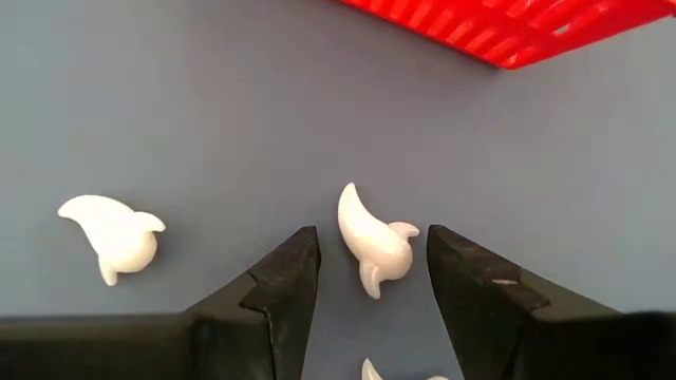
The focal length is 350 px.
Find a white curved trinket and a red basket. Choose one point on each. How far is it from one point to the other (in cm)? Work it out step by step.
White curved trinket: at (118, 227), depth ≈ 9.2 cm
Red basket: at (512, 32), depth ≈ 9.9 cm
Offset across the image ≈ 12.3 cm
Depth offset = 9.9 - 9.2 = 0.7 cm
Distance = √(offset across the image² + depth offset²) = √(12.3² + 0.7²) = 12.3 cm
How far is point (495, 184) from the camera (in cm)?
11.4
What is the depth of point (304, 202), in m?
0.106
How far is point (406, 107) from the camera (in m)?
0.113
